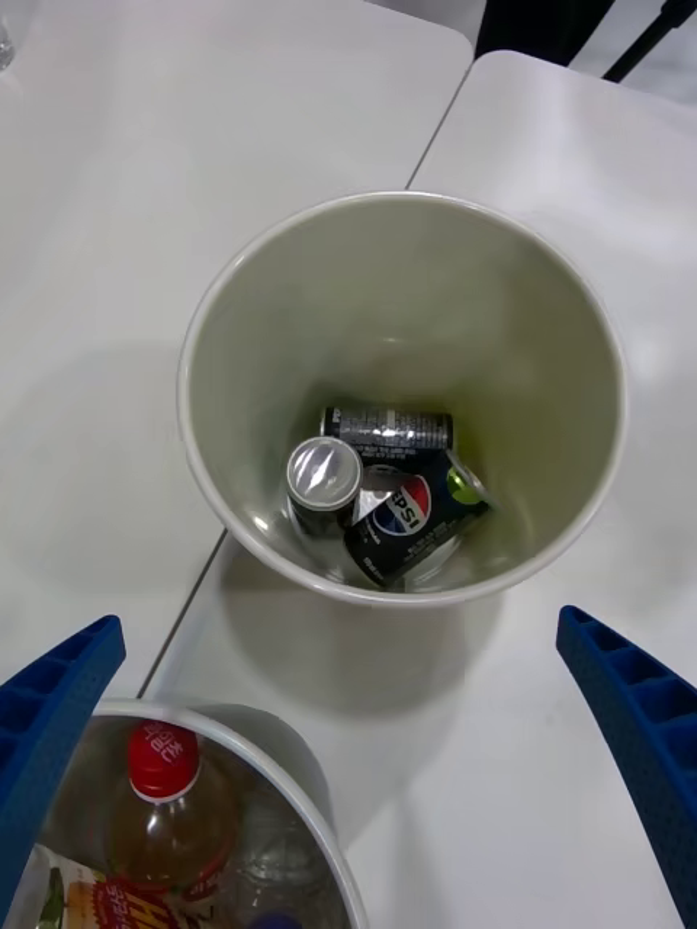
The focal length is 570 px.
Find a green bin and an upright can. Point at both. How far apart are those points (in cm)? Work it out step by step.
Green bin: pixel (218, 312), depth ≈ 28.0 cm
Upright can: pixel (323, 472), depth ≈ 36.3 cm
Gap across the image ≈ 9.3 cm
Depth gap = 36.3 − 28.0 = 8.3 cm
Total distance = √(gap across the image² + depth gap²) = √(9.3² + 8.3²) = 12.5 cm
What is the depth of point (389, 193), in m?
0.293
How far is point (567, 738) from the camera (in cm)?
42.2
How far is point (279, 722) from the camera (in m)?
0.429
